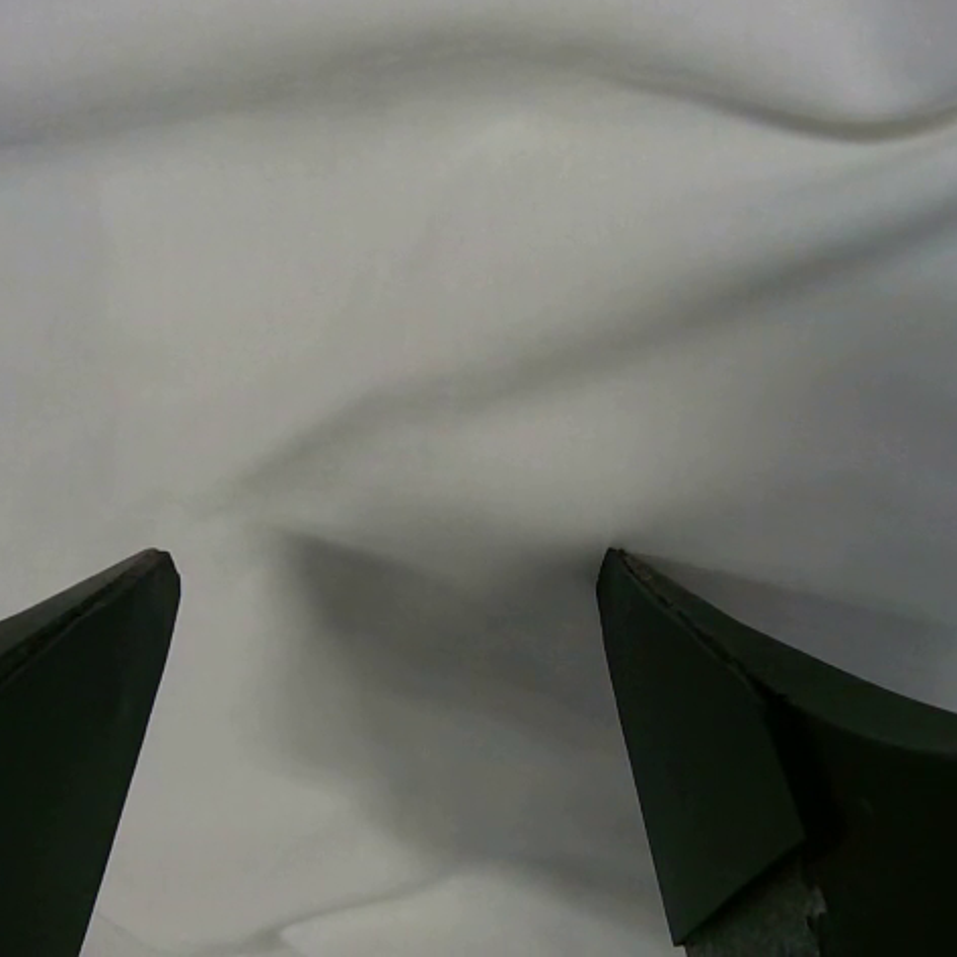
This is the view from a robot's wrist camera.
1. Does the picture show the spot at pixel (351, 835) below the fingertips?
yes
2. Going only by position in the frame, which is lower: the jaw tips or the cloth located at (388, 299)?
the jaw tips
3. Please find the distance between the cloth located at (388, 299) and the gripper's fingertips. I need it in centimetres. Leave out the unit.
5.1
